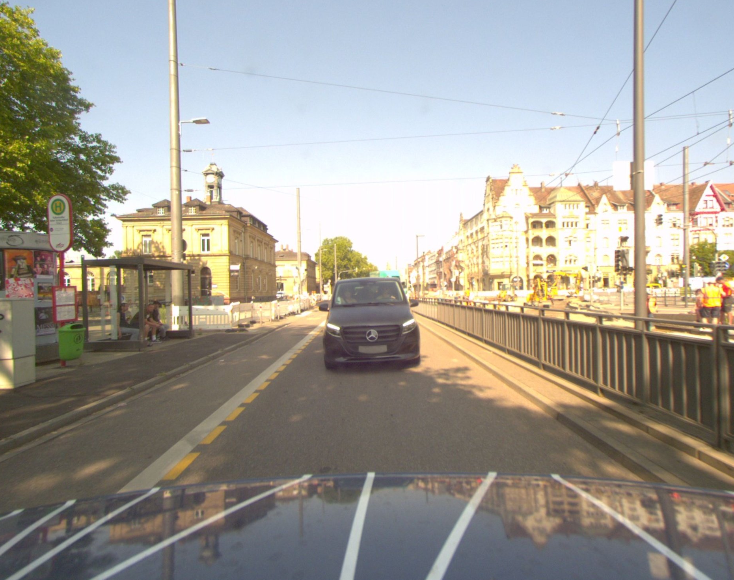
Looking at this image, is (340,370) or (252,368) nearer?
(340,370)

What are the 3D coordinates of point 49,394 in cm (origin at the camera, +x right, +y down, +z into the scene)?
(-527, 174, 602)

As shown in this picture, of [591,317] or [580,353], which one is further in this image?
[591,317]

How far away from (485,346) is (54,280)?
9.87m

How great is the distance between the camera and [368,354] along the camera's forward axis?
6.42 meters

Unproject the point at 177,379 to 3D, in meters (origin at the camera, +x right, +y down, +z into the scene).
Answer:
(-3.83, 1.82, 7.33)

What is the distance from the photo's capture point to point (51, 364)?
7804 mm

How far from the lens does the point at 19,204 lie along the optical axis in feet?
73.9

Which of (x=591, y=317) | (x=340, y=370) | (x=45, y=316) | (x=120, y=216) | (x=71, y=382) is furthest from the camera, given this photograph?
(x=120, y=216)

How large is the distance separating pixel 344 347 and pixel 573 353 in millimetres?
3643

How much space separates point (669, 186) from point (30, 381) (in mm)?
99568

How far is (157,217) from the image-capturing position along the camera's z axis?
40770 millimetres

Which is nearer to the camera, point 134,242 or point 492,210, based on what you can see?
point 134,242

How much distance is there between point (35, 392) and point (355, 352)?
5.48 metres

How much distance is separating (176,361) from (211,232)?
3563cm

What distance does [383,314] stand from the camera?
694 centimetres

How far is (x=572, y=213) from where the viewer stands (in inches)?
2653

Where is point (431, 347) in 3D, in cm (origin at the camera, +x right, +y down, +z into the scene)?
(177, 157, 971)

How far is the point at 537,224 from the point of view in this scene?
228 feet

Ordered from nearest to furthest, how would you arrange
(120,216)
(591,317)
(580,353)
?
(580,353) < (591,317) < (120,216)

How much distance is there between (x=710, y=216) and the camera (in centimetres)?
6842

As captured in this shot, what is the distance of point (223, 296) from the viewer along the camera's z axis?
129ft

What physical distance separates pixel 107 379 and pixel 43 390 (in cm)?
92
